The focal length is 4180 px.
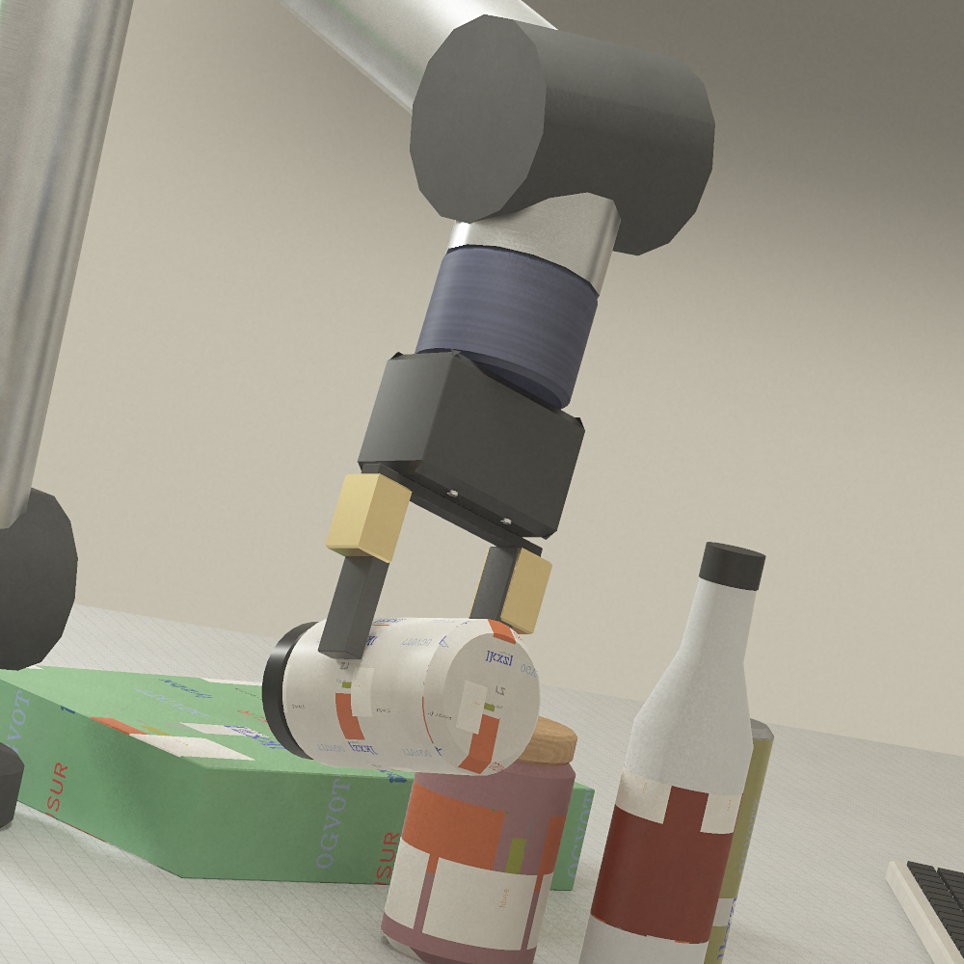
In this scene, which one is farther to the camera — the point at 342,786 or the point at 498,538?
the point at 342,786

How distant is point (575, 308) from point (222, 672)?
98.3 cm

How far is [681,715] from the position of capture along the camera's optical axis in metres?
2.025

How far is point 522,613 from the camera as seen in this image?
1.880 metres

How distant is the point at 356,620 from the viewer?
1816mm

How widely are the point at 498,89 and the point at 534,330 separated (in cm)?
11.1

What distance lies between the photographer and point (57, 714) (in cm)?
220.5

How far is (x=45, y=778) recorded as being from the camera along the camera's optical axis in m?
2.207

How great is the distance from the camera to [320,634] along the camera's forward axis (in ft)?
6.081

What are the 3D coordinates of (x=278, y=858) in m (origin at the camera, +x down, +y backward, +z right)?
(0.195, -2.162, -0.105)

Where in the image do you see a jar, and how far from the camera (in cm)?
(481, 857), 203.8 cm

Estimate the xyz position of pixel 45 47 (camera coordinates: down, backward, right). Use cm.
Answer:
(-21.6, -207.9, -21.7)

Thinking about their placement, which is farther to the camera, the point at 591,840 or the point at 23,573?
the point at 591,840

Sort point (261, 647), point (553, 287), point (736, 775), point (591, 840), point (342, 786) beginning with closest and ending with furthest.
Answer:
point (553, 287) < point (736, 775) < point (342, 786) < point (591, 840) < point (261, 647)

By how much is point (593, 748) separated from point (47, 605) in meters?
0.775

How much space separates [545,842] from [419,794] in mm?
66

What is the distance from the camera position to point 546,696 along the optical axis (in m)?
3.026

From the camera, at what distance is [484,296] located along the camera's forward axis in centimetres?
185.7
